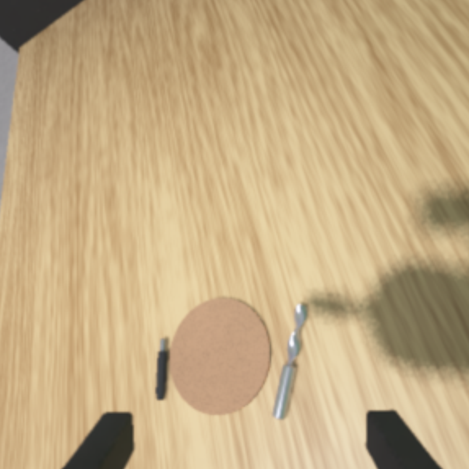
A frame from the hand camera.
Between the plug at (160, 371) and the drill bit at (288, 368), the end effector is closest to the drill bit.
Relative to where the gripper currently aims, the point at (183, 451) lies 5 cm left and 12 cm down.
The coaster at (219, 357) lies ahead of the gripper tips, along the gripper axis, by 18 cm.
